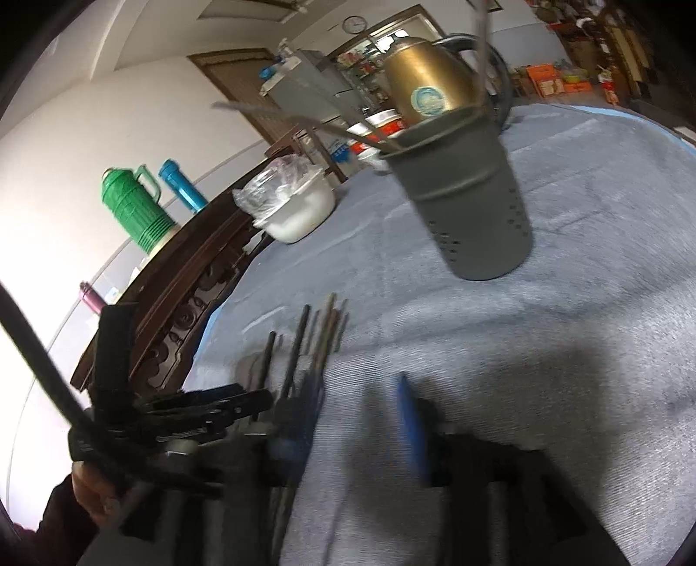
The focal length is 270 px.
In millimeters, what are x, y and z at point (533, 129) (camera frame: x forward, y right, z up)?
(264, 274, 268)

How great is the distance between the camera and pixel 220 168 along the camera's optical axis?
67.94 inches

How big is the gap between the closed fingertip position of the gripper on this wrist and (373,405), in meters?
0.036

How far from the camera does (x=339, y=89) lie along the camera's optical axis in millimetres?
2252

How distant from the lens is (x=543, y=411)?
90 millimetres

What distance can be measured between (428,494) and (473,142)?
0.558 ft

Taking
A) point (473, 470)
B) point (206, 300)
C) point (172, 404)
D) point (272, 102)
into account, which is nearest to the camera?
point (473, 470)

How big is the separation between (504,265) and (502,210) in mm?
38

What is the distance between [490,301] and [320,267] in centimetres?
24.2

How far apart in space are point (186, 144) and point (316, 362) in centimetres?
219.8

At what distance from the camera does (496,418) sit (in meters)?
0.104

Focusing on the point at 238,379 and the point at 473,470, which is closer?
the point at 473,470

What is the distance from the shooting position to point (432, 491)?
98 millimetres

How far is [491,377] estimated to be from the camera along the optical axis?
120 mm

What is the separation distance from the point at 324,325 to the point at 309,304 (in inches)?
2.50

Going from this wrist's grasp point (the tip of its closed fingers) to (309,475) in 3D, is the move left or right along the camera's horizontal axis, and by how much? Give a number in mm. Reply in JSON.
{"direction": "left", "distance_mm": 28}

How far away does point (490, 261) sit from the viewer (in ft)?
0.496

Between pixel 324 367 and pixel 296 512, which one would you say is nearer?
pixel 296 512

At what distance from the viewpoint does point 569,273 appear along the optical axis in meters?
0.121

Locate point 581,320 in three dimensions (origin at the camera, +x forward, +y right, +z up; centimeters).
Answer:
(10.0, 11.8, -0.7)

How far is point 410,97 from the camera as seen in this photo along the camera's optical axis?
306mm

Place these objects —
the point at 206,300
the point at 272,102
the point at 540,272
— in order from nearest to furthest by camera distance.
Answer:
the point at 540,272 < the point at 206,300 < the point at 272,102

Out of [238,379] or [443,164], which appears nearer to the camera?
[443,164]

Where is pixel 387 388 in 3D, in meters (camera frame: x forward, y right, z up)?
(0.157, 0.022, -0.049)

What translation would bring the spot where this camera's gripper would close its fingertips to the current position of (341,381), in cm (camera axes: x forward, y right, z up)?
(5.5, -0.8, -1.6)

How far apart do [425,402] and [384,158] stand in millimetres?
135

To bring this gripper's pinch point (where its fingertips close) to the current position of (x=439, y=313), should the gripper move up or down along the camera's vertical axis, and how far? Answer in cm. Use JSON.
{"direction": "up", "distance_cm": 3.2}
